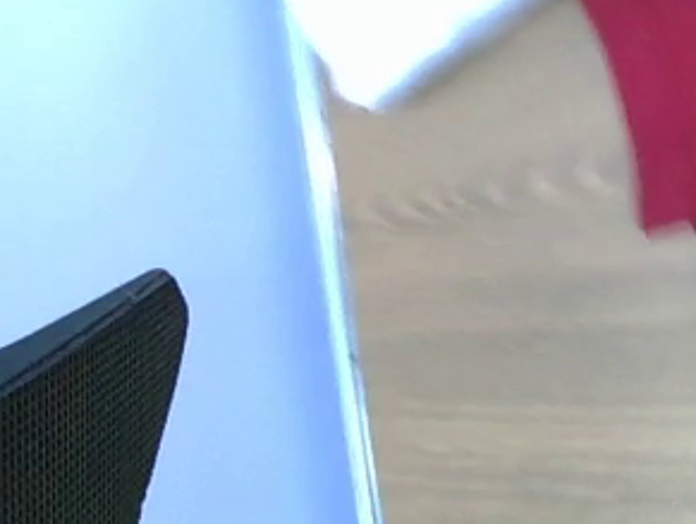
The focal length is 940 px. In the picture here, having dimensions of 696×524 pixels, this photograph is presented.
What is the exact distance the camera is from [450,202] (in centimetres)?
39.6

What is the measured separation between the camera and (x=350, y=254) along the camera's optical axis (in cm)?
44.4

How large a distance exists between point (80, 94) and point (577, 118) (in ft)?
0.698

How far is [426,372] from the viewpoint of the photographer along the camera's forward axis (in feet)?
1.381

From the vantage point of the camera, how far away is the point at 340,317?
0.465 meters

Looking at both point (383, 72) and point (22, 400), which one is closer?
point (22, 400)

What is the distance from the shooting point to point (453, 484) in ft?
1.376

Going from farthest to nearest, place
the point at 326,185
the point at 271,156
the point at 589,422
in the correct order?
the point at 271,156 > the point at 326,185 > the point at 589,422

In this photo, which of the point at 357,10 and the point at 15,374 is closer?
the point at 15,374

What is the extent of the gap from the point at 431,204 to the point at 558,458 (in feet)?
0.386

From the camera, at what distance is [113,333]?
129mm

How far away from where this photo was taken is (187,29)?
1.488ft

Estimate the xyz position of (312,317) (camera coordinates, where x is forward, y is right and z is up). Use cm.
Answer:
(49.5, -1.7, -2.8)

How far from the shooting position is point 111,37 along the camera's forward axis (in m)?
0.427

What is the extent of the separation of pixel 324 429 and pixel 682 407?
8.45 inches

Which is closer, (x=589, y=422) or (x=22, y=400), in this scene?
(x=22, y=400)

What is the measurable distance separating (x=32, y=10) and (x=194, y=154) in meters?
0.095

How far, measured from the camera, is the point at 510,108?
368 millimetres

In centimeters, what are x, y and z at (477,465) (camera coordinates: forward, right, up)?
(40.8, 5.6, -8.7)

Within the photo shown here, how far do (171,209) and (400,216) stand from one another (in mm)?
107

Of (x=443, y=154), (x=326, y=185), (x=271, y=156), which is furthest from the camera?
(x=271, y=156)

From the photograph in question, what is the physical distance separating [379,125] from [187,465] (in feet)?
0.573

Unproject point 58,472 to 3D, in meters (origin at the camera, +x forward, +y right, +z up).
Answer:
(0.115, -0.033, -0.024)
